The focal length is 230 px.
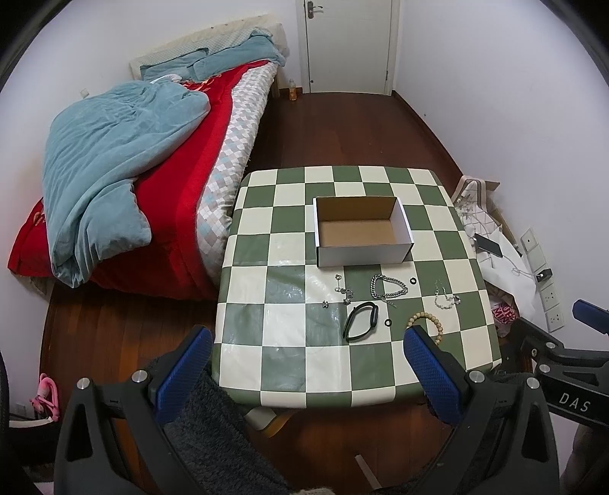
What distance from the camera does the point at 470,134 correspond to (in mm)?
969

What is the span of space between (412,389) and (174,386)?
0.393m

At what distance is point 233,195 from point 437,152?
1.513 metres

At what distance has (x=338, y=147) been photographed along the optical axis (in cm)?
140.2

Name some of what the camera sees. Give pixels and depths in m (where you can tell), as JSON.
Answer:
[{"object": "white door", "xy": [348, 46]}, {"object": "black wristband", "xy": [361, 321], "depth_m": 0.400}, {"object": "thin silver chain", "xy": [451, 299]}, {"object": "phone", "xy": [489, 246], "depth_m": 0.736}, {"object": "bed", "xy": [160, 160], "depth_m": 0.594}, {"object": "wooden bead bracelet", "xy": [429, 317]}]

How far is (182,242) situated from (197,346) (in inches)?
19.76

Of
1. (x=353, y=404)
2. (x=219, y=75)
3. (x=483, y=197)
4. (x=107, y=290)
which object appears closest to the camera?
(x=353, y=404)

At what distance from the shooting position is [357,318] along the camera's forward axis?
15.86 inches

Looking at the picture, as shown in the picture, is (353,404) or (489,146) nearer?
(353,404)

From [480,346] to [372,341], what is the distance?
0.239 m

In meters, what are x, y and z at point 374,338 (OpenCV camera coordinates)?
(0.120, 0.141, 0.382)

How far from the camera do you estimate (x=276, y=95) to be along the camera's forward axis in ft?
6.333

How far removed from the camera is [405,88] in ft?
5.356

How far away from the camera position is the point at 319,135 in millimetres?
1490

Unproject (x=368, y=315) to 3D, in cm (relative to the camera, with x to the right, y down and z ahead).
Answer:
(11.3, 10.5, 40.5)

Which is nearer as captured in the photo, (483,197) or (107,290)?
(483,197)

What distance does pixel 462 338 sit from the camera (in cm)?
36.3

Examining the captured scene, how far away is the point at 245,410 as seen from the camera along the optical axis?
360 mm
